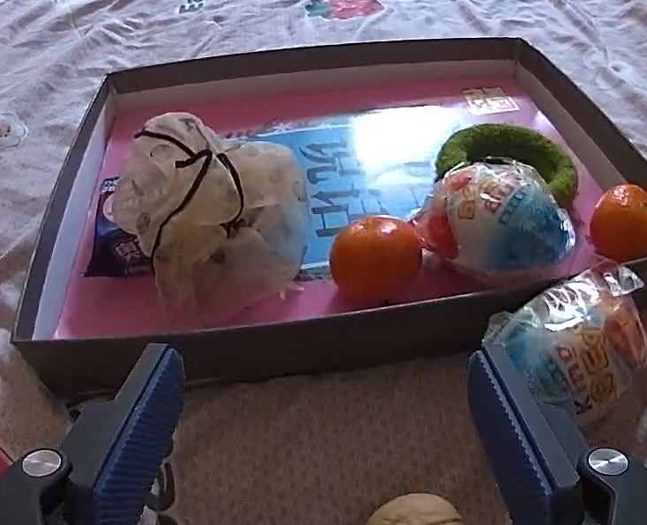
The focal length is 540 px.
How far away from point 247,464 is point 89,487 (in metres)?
0.121

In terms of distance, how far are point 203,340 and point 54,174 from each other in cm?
18.9

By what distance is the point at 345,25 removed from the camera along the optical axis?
0.441 m

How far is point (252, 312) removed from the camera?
9.10 inches

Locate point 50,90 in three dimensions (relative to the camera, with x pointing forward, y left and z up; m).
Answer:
(0.363, 0.210, 0.127)

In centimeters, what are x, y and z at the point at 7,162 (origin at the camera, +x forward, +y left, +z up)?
(30.9, 20.7, 6.1)

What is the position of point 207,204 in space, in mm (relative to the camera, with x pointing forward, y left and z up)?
(203, 44, 22)

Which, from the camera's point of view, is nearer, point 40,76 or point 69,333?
point 69,333

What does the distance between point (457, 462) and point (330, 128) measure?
217mm

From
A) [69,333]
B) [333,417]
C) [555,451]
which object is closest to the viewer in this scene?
[555,451]

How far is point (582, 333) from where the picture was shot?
0.168 m

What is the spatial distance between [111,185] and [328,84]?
0.175 m

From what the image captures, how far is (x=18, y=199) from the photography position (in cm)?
29.0

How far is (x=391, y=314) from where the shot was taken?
7.72 inches

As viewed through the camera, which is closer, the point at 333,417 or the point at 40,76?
the point at 333,417

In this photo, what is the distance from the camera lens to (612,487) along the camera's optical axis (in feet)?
0.229

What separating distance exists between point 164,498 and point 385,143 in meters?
0.231

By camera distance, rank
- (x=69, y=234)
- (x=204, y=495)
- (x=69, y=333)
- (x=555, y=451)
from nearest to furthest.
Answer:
(x=555, y=451) → (x=204, y=495) → (x=69, y=333) → (x=69, y=234)

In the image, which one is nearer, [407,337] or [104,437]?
[104,437]

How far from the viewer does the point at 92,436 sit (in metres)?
0.086

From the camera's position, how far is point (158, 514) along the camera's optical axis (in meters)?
0.174

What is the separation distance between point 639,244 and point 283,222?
162mm

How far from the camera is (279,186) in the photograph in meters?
0.227
